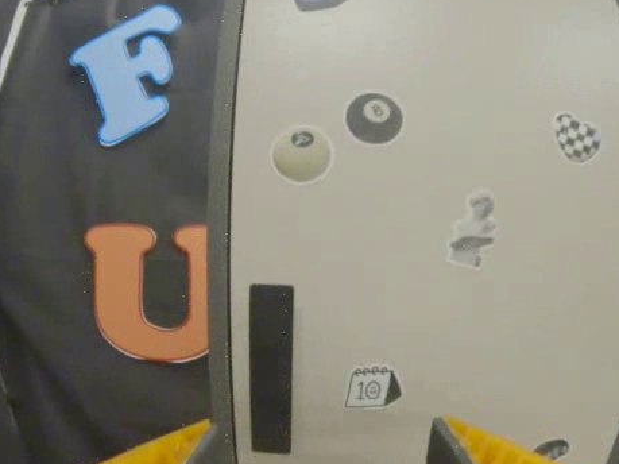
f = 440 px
Relative to the camera, the dark vertical handle at pixel (271, 368) sits at a depth of 32.2 cm.
Between the shoe cabinet at pixel (441, 278) and the point at (170, 279), the nearer to the camera turns out to be the shoe cabinet at pixel (441, 278).
The depth gap between the point at (480, 119) and the farther point at (142, 374) is 46.5 cm.
The dark vertical handle at pixel (271, 368) and the shoe cabinet at pixel (441, 278) are 15.3 cm apart.
Measured in 3D, the distance from the point at (135, 402) to the point at (60, 123) is 70.8 cm.
The point at (517, 370) is at a depth of 30.6 cm.
The actual distance between the point at (517, 370) and the point at (480, 119) is close to 23.2 cm.
